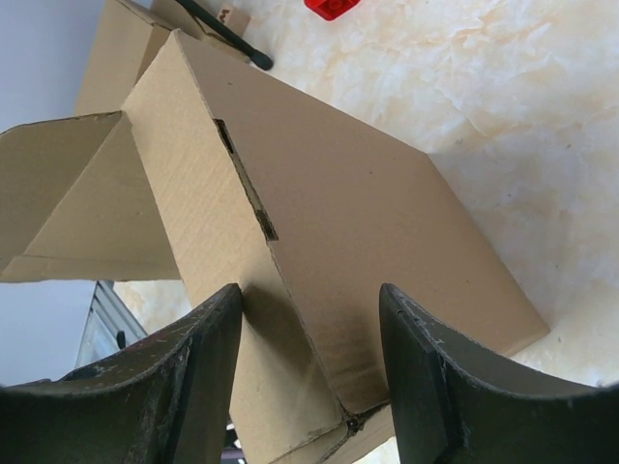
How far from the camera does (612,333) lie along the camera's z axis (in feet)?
0.92

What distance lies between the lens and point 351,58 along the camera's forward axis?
1.493 ft

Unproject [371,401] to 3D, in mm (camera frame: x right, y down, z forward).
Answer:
(19, 52, 128)

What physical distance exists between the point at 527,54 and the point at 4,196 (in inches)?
14.87

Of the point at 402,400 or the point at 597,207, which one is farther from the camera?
the point at 597,207

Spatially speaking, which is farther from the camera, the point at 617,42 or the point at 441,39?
the point at 441,39

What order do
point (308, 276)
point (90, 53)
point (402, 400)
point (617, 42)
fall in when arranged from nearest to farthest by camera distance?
1. point (402, 400)
2. point (308, 276)
3. point (617, 42)
4. point (90, 53)

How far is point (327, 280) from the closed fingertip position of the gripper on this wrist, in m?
0.008

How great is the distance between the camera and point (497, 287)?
28.4 centimetres

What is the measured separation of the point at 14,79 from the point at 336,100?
50.0 centimetres

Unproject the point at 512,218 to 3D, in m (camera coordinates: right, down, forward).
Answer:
(0.163, -0.010, 0.331)

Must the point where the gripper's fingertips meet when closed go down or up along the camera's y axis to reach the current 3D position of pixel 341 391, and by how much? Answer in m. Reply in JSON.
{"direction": "down", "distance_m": 0.026}

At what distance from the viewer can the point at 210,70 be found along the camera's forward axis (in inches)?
7.61

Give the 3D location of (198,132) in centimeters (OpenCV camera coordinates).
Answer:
(-4.6, -4.1, 17.4)

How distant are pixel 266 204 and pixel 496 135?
0.27 meters

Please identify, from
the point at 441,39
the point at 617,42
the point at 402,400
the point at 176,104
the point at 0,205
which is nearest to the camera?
the point at 402,400

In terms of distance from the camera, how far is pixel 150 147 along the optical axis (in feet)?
0.65

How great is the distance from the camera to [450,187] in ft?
1.21

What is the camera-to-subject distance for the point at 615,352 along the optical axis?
0.913ft

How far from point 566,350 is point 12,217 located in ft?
1.24

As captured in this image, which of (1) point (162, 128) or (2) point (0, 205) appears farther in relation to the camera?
(2) point (0, 205)

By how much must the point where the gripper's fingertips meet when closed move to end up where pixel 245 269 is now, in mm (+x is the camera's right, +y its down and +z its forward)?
(-23, -8, 1)

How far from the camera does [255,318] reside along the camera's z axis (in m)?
0.14

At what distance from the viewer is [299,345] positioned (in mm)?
130

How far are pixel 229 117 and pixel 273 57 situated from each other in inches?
15.94

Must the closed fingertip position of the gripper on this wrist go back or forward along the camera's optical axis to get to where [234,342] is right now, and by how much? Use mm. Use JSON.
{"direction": "back", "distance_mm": 20}

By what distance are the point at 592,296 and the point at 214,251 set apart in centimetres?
27.4
